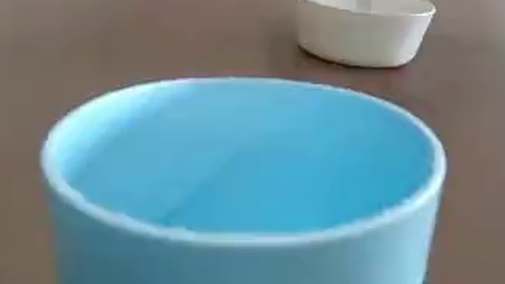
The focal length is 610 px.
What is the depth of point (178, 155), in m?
0.13
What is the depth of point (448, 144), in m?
0.34
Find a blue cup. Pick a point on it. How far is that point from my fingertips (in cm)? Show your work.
Where the fingertips would meet: at (255, 258), depth ≈ 15.6 cm
Blue cup: at (245, 220), depth ≈ 14.0 cm
Ahead = object depth - fingertip depth = 14.0 - 15.6 = -1.6 cm
Right of the fingertips ≈ -0.2 cm
Down from the fingertips ≈ -1.4 cm
Straight-line distance = sqrt(ahead^2 + right^2 + down^2) = sqrt((-1.6)^2 + (-0.2)^2 + (-1.4)^2) = 2.1 cm
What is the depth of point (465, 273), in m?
0.23
